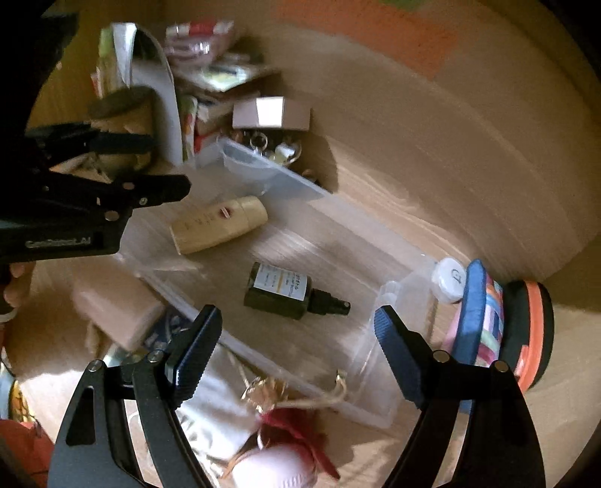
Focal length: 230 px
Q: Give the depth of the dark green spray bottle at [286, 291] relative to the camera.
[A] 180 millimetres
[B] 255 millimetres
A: A
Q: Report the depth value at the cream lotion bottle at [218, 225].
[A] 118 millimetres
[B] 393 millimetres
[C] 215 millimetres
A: C
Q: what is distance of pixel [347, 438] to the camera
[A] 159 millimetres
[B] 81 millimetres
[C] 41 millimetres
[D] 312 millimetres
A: A
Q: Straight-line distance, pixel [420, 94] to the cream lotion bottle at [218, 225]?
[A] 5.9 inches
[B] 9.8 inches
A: B
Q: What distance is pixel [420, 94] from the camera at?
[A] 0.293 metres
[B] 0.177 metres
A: B
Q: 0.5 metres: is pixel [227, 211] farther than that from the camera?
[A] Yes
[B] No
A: B
